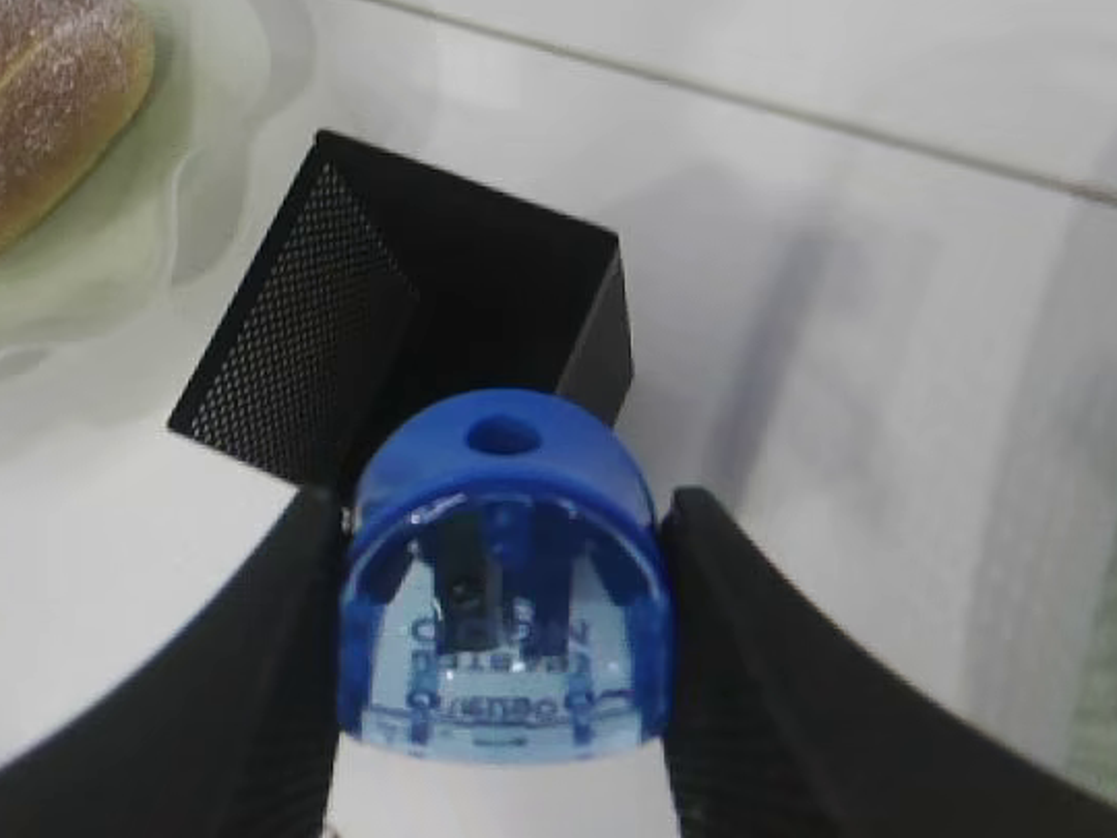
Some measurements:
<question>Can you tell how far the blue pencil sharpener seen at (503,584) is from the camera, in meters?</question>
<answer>0.096 meters.</answer>
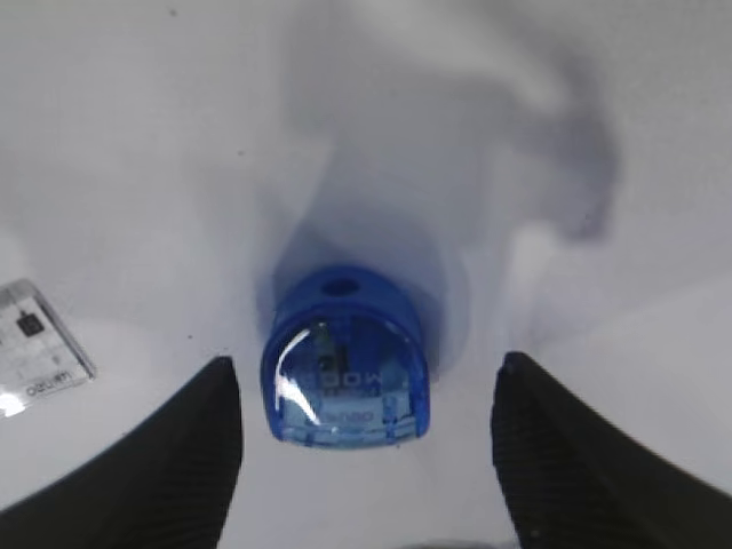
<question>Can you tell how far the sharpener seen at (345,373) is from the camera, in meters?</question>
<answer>0.117 meters.</answer>
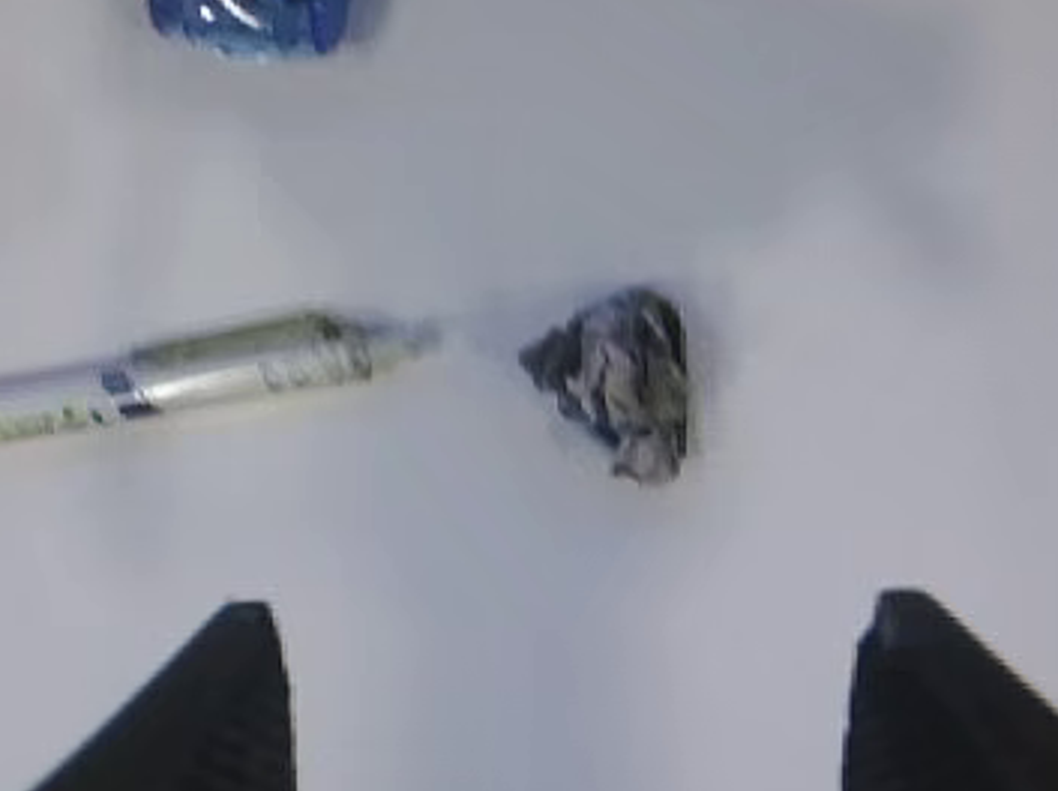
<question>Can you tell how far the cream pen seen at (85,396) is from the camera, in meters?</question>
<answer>0.292 meters.</answer>
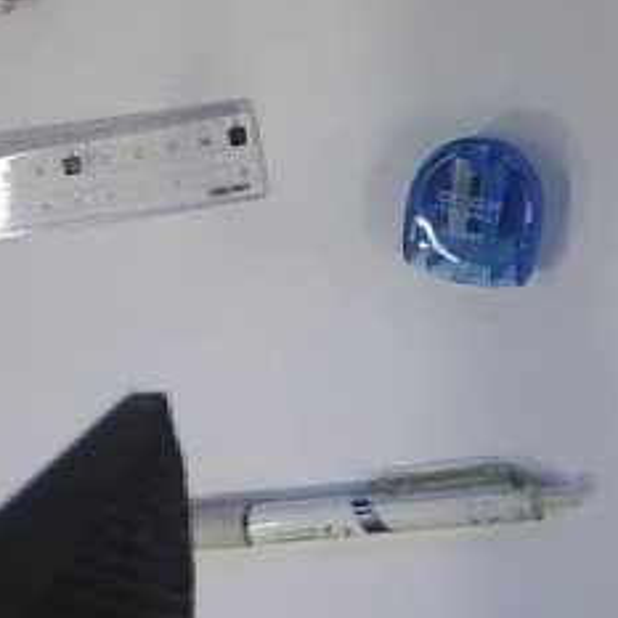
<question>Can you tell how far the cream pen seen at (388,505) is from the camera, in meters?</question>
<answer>0.363 meters.</answer>
